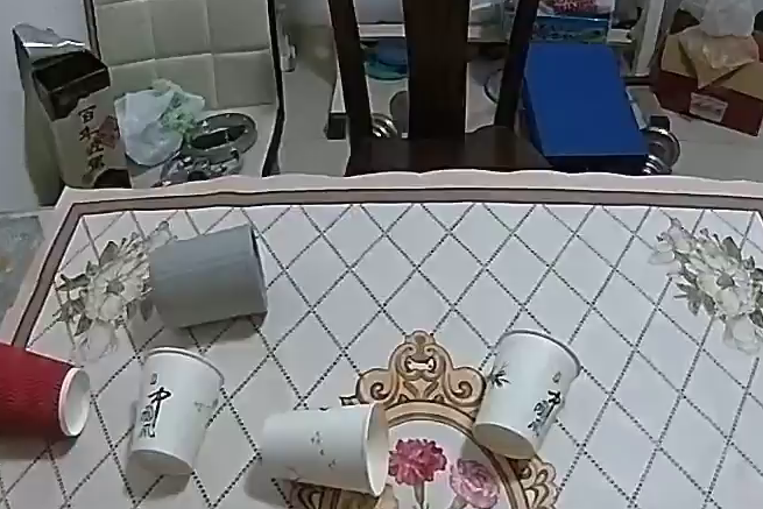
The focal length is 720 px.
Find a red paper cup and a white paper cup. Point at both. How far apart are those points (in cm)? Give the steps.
Red paper cup: at (14, 391), depth ≈ 52.5 cm
White paper cup: at (532, 369), depth ≈ 58.0 cm
Gap in the image plane ≈ 44.6 cm
Depth gap = 58.0 − 52.5 = 5.5 cm
Distance = √(gap in the image plane² + depth gap²) = √(44.6² + 5.5²) = 44.9 cm
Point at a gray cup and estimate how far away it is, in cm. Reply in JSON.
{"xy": [202, 281], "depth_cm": 62.0}
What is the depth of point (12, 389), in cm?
52.4
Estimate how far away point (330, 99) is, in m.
2.199
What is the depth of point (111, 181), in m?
1.204
